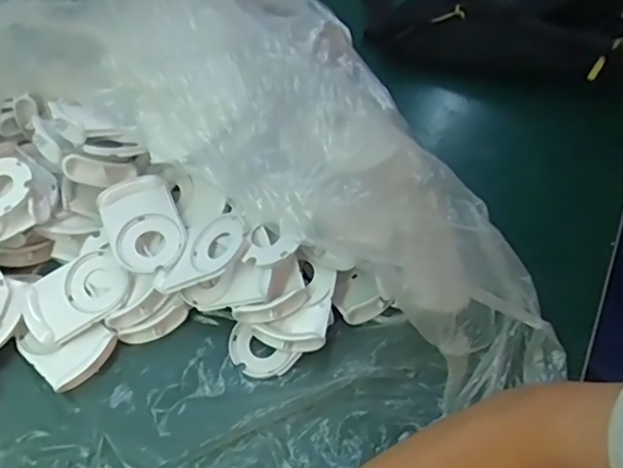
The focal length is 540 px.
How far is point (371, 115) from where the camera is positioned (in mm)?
397

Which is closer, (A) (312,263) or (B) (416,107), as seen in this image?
(A) (312,263)

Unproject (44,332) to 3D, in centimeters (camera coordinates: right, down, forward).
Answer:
(-20.8, 7.7, 42.1)

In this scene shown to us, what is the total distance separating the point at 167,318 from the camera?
0.435m

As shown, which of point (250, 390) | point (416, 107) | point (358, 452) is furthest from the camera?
point (416, 107)

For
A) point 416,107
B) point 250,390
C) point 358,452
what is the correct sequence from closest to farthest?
point 358,452
point 250,390
point 416,107

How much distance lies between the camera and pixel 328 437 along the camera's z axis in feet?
1.244

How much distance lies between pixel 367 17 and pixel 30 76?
37.6cm

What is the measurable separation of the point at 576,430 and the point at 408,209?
174 mm

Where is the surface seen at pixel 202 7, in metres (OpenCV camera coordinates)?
(-0.086, -0.179, 0.428)

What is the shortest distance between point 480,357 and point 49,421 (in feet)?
1.075

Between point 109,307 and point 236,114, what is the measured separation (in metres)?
0.182

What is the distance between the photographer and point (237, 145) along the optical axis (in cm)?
39.6

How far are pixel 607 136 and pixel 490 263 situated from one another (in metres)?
0.297

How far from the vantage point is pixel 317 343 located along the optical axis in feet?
1.328

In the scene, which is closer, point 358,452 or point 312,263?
point 358,452

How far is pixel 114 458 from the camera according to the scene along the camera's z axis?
38.4 centimetres

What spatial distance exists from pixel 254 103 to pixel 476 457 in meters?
0.280

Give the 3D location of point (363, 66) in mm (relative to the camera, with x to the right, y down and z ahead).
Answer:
(45, -145, 467)

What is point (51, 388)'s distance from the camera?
41.6 cm

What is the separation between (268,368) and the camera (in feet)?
1.372

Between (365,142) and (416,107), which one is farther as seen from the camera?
(416,107)

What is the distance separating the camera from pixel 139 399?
0.407m
